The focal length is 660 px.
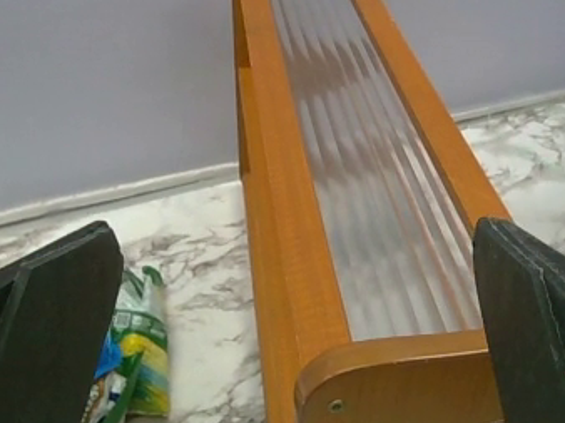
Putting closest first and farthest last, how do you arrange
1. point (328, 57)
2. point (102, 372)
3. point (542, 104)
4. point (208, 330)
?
point (328, 57) < point (102, 372) < point (208, 330) < point (542, 104)

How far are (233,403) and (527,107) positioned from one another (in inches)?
24.12

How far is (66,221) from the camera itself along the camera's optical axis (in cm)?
72.8

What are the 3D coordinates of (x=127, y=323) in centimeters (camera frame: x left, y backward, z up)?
(12.5, -55.4, -9.0)

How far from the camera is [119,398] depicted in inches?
19.96

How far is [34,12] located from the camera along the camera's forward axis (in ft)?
2.02

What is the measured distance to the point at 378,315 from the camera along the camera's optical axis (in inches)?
9.90

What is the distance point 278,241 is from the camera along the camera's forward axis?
0.923ft

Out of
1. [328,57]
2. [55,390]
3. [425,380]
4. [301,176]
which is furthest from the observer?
[328,57]

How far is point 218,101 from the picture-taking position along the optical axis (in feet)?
2.47

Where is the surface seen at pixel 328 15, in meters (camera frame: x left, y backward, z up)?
(-0.033, -0.461, 0.141)

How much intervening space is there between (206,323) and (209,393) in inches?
2.91

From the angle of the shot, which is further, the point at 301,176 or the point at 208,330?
the point at 208,330

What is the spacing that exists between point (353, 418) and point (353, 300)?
0.05m

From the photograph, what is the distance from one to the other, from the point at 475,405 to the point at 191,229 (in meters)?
0.51

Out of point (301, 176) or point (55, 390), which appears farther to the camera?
point (301, 176)

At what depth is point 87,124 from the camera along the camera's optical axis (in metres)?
0.71

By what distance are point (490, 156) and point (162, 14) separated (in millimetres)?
442

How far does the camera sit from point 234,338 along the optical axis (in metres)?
0.60

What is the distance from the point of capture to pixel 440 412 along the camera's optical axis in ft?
0.77

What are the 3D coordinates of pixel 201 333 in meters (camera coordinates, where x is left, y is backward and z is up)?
(0.072, -0.610, -0.109)

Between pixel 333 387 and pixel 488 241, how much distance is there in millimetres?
98

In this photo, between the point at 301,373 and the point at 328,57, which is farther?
the point at 328,57
